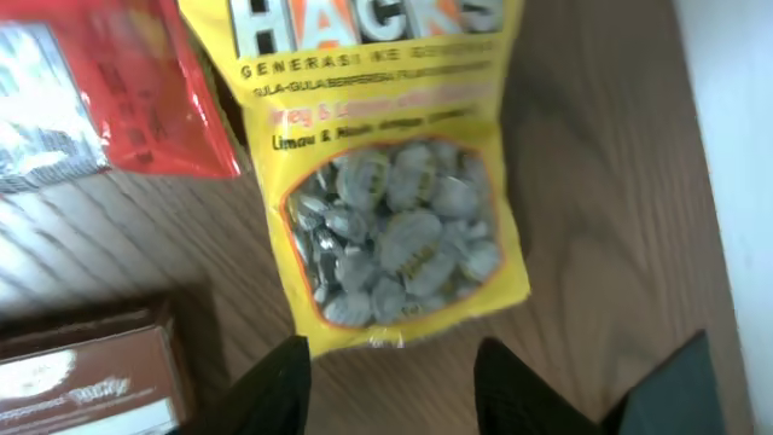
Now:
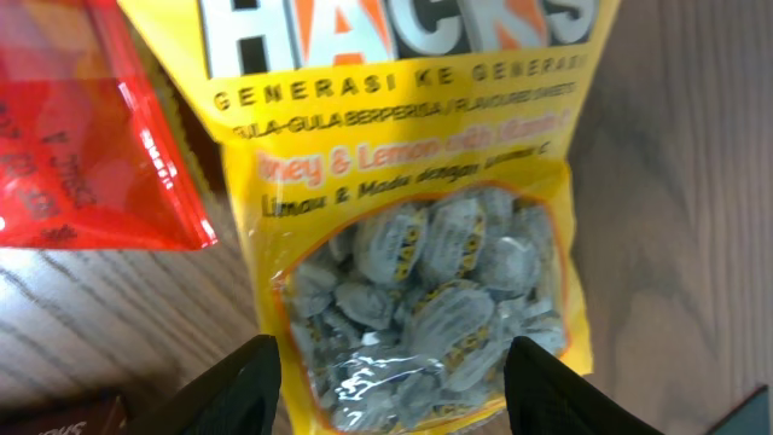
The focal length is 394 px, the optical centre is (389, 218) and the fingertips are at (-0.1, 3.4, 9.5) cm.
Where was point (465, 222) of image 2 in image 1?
[418, 164]
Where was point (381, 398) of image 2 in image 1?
[360, 298]
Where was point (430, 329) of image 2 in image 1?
[395, 243]
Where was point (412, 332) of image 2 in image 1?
[382, 246]
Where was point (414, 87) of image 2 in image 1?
[373, 62]
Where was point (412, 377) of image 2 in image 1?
[383, 283]
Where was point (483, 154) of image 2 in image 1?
[426, 111]
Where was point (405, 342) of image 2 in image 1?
[377, 254]
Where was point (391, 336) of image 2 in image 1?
[366, 249]
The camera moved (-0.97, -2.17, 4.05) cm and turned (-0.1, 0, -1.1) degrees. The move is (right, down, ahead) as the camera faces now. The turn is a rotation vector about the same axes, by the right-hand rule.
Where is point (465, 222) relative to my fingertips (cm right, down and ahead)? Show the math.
In image 1: (418, 164)
Lens distortion: small
Without the rotation = (418, 164) rotated by (0.1, 0, 1.1) degrees = (419, 164)
Shift in y = 164 − 222 = -58 px
Pixels from centre = 164 − 218 = -54 px
Depth = (focal length × move down − pixels from centre × move ahead) / shift = (394 × (-2.17) − (-54) × 4.05) / (-58) = (-854.98 − (-218.7)) / (-58) = -636.28 / (-58) = 11.0 cm
Right of the camera = (x − centre x) × depth / focal length = (465 − 389) × 11.0 / 394 = 2.1 cm
Down from the camera = (y − centre y) × depth / focal length = (222 − 218) × 11.0 / 394 = 0.1 cm
From the fingertips = (right, down, depth) − fingertips = (2.1, 0.1, 11.0) − (-0.1, 3.4, 9.5) = (2.2, -3.3, 1.5) cm
Is that point where the fingertips would close? no
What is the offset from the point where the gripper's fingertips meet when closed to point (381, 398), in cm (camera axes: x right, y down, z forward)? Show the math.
In image 1: (360, 298)
Lens distortion: small
Without the rotation = (360, 298) rotated by (0.1, 0, 1.1) degrees = (358, 297)
Shift in y = 297 − 398 = -101 px
Pixels from centre = 297 − 218 = 79 px
Depth = (focal length × move down − pixels from centre × move ahead) / shift = (394 × (-2.17) − 79 × 4.05) / (-101) = (-854.98 − 319.95) / (-101) = -1174.93 / (-101) = 11.6 cm
Right of the camera = (x − centre x) × depth / focal length = (381 − 389) × 11.6 / 394 = -0.2 cm
Down from the camera = (y − centre y) × depth / focal length = (398 − 218) × 11.6 / 394 = 5.3 cm
From the fingertips = (right, down, depth) − fingertips = (-0.2, 5.3, 11.6) − (-0.1, 3.4, 9.5) = (-0.1, 1.9, 2.1) cm
Is that point where the fingertips would close? no
